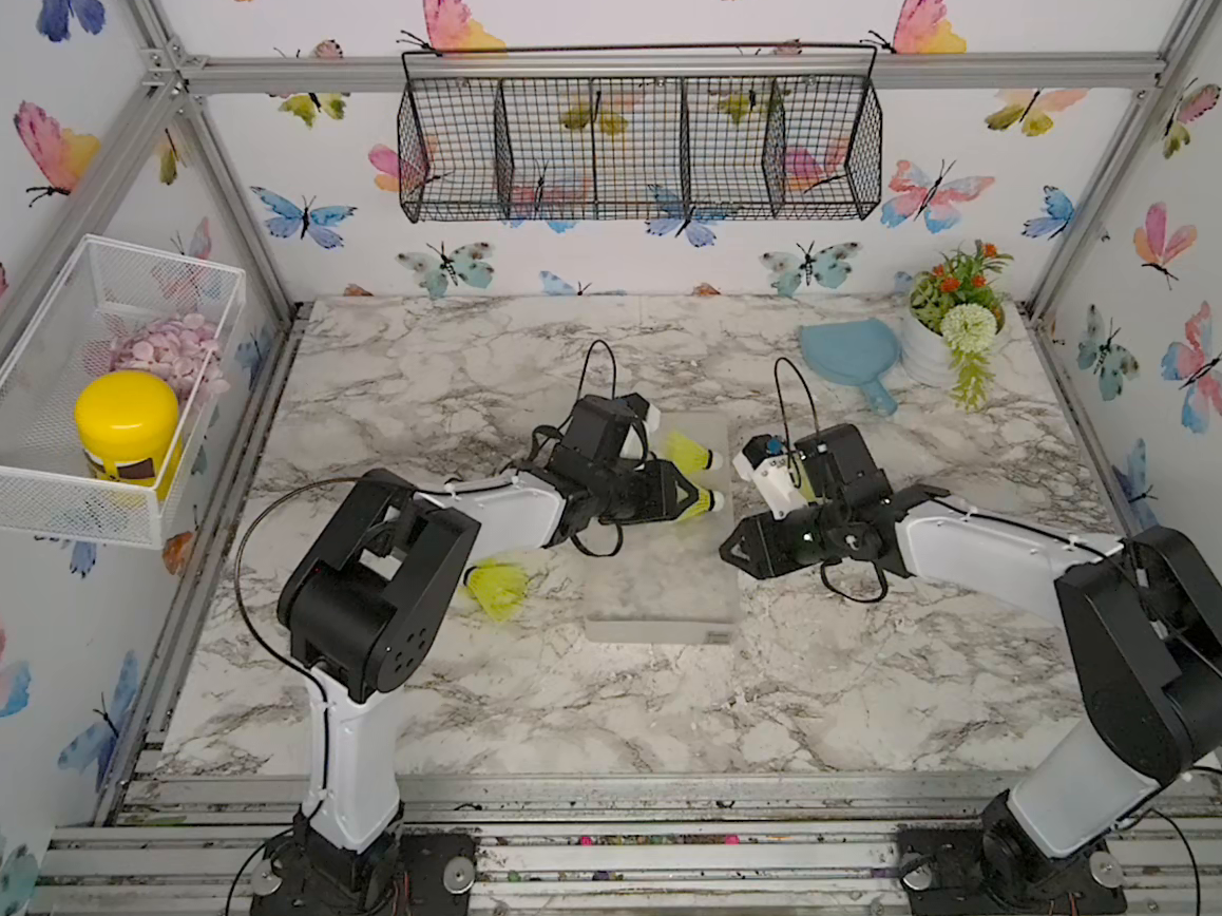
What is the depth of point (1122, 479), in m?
1.084
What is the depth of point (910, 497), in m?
0.700
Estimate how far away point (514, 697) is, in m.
0.866
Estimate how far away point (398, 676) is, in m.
0.533
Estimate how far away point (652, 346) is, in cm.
119.2
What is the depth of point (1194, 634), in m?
0.505
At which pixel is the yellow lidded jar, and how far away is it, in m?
(128, 422), 0.641 m
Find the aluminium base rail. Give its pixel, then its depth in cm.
(678, 851), 77.7 cm
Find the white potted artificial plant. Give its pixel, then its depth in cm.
(957, 309), 101.9 cm
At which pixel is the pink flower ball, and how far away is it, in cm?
(185, 350), 70.5 cm
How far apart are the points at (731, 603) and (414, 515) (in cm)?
47.9
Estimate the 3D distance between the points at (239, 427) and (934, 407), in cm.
99.5
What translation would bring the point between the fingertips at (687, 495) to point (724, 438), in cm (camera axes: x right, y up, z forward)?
5.1, 6.6, 5.0
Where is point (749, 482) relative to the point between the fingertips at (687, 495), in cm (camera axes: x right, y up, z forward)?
6.0, 2.7, -9.7
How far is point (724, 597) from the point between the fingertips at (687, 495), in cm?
12.7
